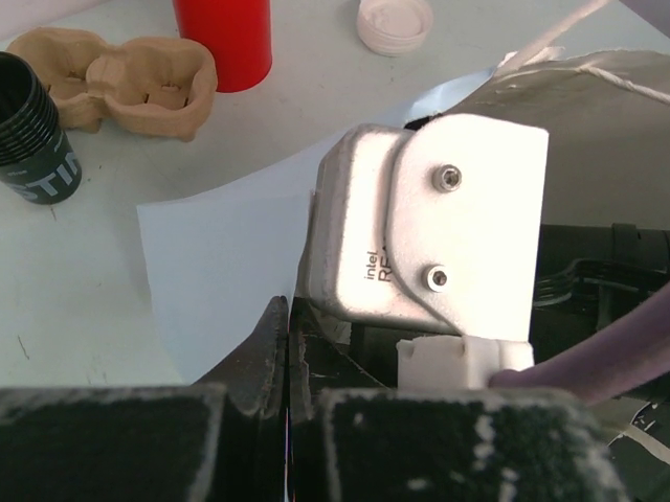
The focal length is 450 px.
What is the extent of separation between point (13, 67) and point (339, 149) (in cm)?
39.8

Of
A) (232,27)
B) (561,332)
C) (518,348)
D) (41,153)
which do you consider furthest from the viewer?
(232,27)

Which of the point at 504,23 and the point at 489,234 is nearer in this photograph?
the point at 489,234

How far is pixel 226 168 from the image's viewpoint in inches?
18.93

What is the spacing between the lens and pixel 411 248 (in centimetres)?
9.2

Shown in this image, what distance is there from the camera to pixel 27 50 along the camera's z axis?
43.8cm

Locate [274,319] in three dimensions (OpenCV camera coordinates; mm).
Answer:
(-16, 18, 118)

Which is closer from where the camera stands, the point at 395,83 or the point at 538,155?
the point at 538,155

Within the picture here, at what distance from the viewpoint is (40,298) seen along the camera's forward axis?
39.9 centimetres

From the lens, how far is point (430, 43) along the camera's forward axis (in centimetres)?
59.2

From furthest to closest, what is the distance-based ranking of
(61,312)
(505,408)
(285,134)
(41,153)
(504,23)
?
(504,23) → (285,134) → (61,312) → (41,153) → (505,408)

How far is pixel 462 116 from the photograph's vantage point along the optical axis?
0.317 feet

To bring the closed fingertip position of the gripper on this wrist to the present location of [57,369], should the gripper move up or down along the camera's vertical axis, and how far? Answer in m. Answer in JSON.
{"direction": "down", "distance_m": 0.087}

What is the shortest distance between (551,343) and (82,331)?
15.26 inches

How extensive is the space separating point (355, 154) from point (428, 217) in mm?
20

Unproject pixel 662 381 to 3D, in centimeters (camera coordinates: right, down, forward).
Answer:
(10.0, 4.0, 14.6)

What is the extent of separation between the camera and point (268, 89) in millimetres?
533

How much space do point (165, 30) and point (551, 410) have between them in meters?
0.640

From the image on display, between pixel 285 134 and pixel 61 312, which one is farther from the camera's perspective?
pixel 285 134

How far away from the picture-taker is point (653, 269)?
0.469 feet

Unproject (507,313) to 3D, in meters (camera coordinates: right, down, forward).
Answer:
(0.035, 0.013, 0.095)

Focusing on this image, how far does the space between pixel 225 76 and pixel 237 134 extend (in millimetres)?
68

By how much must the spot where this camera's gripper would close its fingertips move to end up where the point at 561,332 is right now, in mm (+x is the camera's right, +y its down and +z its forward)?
(89, 8, 4)

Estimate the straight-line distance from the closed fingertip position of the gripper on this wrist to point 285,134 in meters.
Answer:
0.392

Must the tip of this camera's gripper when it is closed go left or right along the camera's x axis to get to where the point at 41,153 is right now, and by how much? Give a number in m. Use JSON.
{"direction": "left", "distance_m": 0.239}

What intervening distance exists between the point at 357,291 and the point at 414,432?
0.060 metres

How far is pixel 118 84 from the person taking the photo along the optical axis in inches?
16.93
